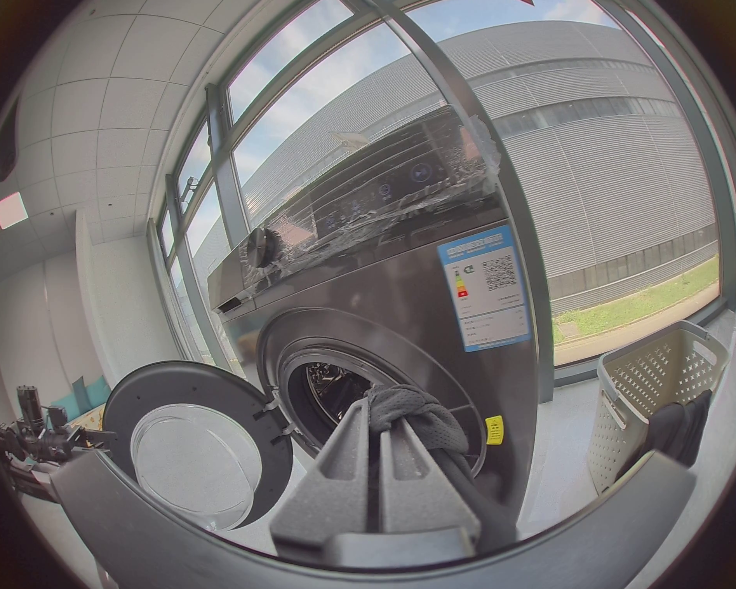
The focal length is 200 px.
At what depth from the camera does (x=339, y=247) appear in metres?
0.220

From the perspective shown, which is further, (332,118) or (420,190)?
(332,118)

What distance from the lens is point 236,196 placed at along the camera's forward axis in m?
1.282

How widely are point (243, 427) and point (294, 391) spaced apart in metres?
0.148

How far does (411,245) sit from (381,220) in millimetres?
36

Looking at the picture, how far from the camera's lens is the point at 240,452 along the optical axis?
0.332 m

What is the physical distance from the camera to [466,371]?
0.197 m

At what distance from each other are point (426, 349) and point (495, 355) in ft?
0.240

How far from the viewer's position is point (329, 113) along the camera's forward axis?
869 mm

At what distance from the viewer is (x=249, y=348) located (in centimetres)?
39.9

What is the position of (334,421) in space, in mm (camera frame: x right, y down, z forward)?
(-86, 328, 463)

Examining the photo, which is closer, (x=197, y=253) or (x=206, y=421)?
(x=206, y=421)

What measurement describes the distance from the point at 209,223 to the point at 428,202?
2.337 m

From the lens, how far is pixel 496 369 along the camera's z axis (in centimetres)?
18.1

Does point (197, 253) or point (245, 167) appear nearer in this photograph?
point (245, 167)

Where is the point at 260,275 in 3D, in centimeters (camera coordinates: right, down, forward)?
(-16.6, -3.0, 29.0)

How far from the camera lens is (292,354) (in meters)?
0.330

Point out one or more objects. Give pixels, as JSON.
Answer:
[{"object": "laundry basket", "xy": [617, 417]}]
